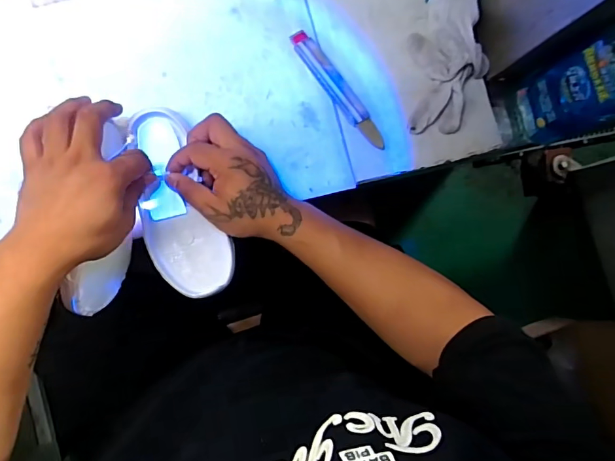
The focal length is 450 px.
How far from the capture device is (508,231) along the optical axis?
1383 mm

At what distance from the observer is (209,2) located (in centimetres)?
51.7

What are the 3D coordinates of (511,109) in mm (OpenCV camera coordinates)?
(262, -156, 578)

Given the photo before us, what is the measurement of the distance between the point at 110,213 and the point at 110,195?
1.6 centimetres

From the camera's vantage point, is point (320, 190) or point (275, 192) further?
point (320, 190)

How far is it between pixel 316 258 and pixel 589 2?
33.7 centimetres

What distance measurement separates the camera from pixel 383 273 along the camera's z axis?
16.94 inches

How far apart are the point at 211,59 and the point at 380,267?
12.08 inches

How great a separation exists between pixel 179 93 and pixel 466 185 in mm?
1015

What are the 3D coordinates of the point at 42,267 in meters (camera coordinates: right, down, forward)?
(-0.213, 0.030, 0.361)

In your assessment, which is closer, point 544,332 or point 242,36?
point 242,36

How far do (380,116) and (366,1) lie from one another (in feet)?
0.46

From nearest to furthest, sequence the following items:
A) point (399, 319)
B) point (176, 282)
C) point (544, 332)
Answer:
point (399, 319) → point (176, 282) → point (544, 332)

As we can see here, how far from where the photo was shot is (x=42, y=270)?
36.1 centimetres

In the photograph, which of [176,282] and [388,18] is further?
[388,18]

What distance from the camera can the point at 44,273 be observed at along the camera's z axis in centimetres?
36.2

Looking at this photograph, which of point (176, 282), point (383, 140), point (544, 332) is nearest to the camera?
point (176, 282)

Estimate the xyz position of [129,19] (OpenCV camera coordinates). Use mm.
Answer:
(-200, -237, 506)

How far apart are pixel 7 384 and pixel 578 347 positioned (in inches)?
54.01

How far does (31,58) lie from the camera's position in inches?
19.45

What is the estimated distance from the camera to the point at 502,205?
1335 millimetres

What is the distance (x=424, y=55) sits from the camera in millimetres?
544

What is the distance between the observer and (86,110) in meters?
0.41
